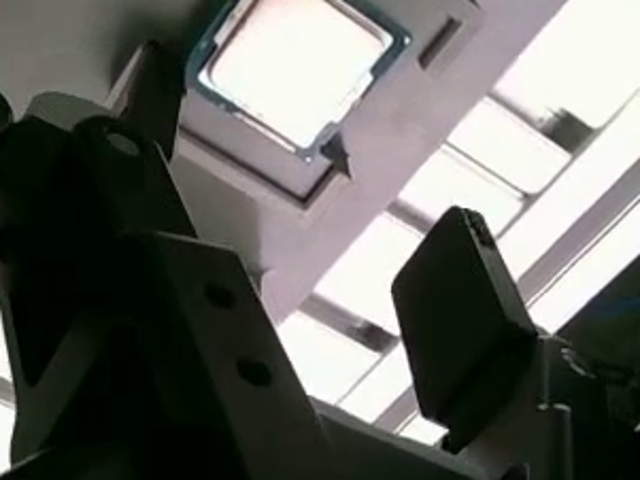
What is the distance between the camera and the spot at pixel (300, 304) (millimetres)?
245
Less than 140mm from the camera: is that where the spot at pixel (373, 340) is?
no
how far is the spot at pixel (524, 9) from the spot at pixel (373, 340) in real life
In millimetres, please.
107
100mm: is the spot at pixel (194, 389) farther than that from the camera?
no
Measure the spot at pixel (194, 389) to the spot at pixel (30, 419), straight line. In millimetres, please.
34
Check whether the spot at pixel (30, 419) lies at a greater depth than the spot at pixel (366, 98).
no
